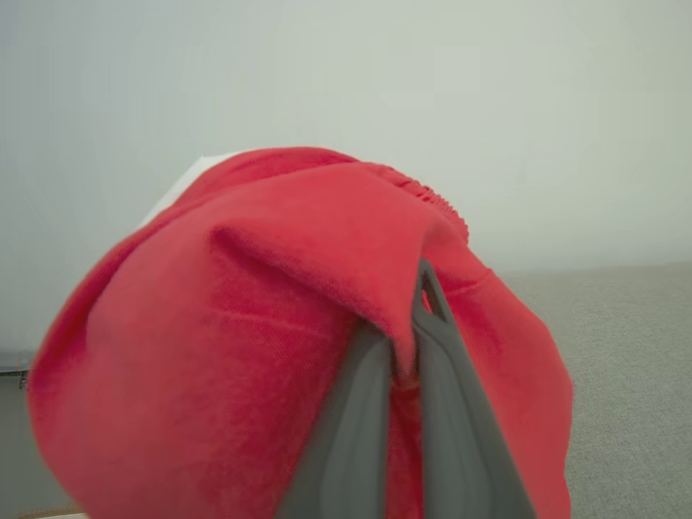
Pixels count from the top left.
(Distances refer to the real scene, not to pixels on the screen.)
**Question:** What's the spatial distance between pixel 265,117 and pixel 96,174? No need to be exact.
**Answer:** ~14 inches

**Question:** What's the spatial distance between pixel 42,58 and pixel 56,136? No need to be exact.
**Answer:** ~5 inches

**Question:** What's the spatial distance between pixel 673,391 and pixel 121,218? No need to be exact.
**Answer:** ~35 inches

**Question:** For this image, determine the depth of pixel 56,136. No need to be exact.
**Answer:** ~27 inches

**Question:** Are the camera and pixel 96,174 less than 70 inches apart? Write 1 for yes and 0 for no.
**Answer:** 1

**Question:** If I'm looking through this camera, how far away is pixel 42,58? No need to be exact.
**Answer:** ~25 inches

